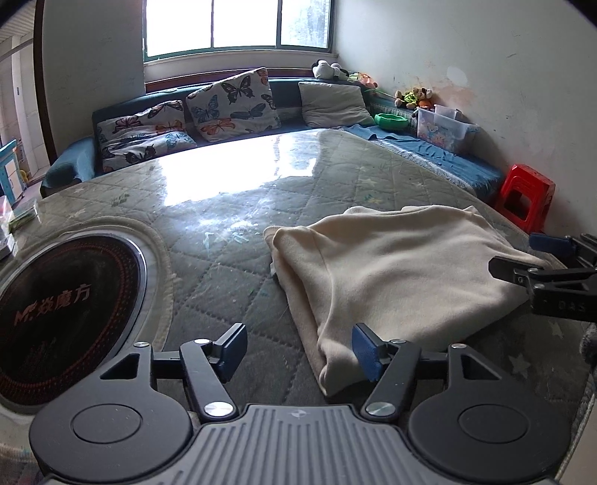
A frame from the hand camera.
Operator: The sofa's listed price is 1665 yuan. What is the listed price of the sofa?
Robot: The sofa's listed price is 1665 yuan.
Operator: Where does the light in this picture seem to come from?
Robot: Bright daylight comes in through the window at the back and reflects off the shiny tabletop.
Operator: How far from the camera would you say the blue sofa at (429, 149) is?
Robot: 161.7 centimeters from the camera.
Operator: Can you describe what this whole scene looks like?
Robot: A folded cream cloth item lies on a table with a shiny, quilted-pattern cover, next to a round black panel, with dark gripper parts in the foreground. Behind the table is a blue sofa with patterned cushions beneath a bright window. Soft toys, a clear plastic box and a red stool are over on the right.
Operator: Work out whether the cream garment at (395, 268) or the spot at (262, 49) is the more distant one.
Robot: The spot at (262, 49) sits farther back.
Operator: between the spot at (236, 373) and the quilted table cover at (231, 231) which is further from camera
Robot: That's the quilted table cover at (231, 231).
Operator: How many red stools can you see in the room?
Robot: There is one red stool.
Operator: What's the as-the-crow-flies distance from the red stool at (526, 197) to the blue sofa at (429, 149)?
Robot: 74.0 centimeters
